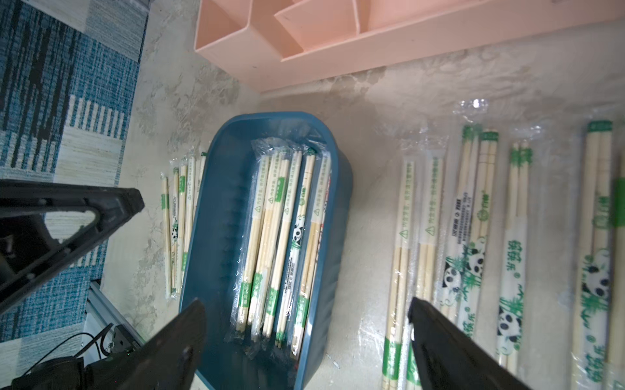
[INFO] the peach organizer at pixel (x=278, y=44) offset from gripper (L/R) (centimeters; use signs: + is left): +3.1
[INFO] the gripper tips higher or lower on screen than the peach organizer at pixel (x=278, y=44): lower
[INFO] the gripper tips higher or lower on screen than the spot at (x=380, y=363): higher
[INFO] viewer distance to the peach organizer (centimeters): 21.7
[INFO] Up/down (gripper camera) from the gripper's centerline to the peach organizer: up
